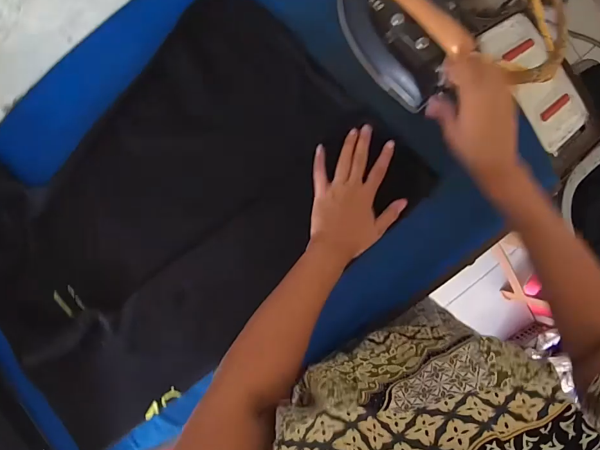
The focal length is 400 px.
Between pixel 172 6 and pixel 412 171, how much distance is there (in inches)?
15.88

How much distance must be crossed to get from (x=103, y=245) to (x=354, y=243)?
0.344 meters

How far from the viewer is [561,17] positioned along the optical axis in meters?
0.375

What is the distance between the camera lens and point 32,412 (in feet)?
1.781

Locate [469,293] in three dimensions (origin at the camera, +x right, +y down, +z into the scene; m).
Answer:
(0.569, 0.224, 1.223)

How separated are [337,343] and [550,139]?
17.91 inches

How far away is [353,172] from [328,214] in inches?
2.51

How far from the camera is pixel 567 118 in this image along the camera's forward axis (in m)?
0.526

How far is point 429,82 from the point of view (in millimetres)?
470

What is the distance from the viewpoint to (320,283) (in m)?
0.424

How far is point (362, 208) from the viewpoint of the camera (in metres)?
0.486

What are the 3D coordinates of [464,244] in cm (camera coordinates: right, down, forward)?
(23.4, 2.6, 52.8)

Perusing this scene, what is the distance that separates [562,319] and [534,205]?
0.355 feet

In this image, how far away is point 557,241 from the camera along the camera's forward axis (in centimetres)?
29.4

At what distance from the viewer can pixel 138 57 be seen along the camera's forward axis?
1.583 ft

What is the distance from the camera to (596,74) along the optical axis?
0.983 m

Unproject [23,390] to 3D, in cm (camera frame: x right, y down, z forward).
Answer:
(-48.8, 29.5, 53.0)
